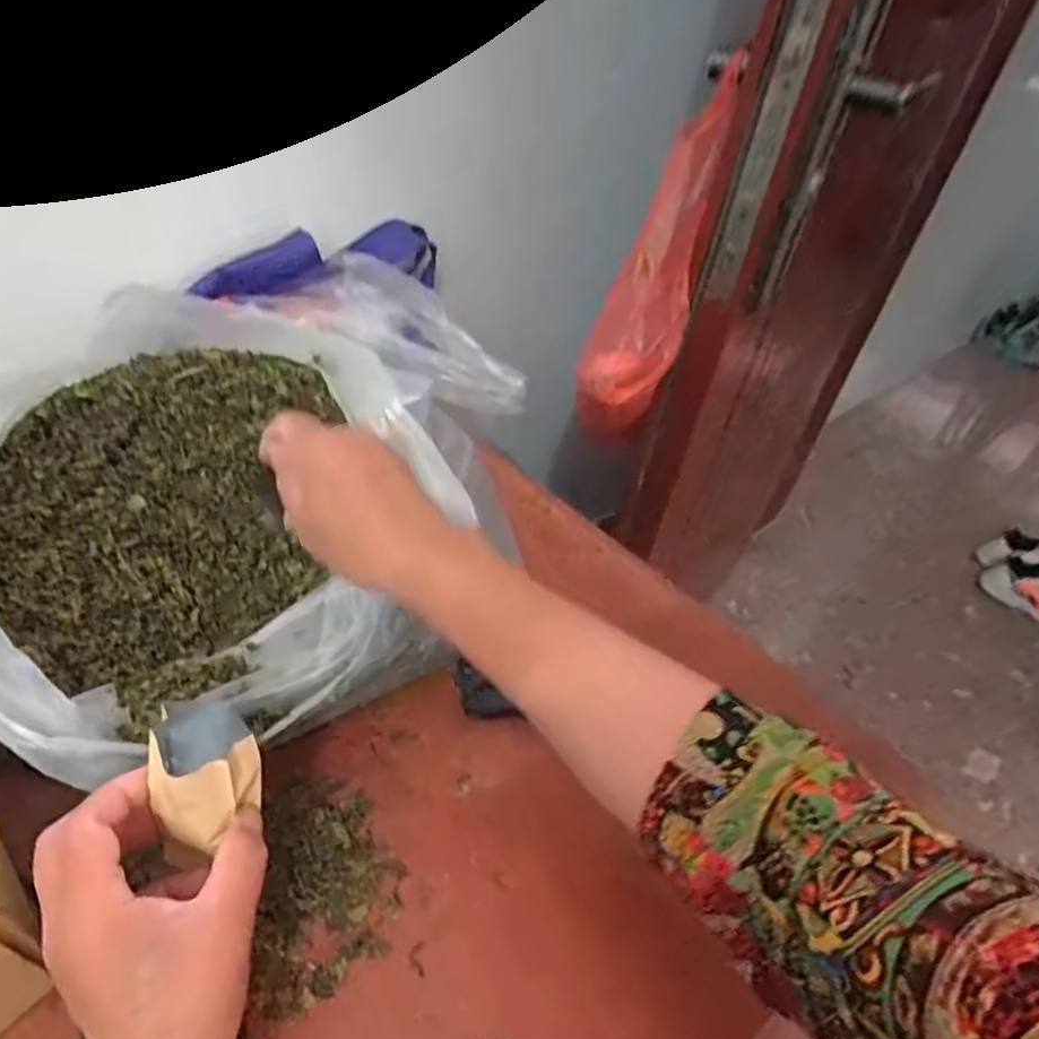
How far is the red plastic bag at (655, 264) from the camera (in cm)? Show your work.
Edge pixels: (748, 56), (589, 429)
Real size ≈ 35.4 cm
Apparent size = √((748 − 589)² + (429 − 56)²) = 405 px
Focal length ≈ 710 px
Distance from the camera = focal length × real size ÷ apparent size = 710 × 35.4 ÷ 405 = 62.1 cm
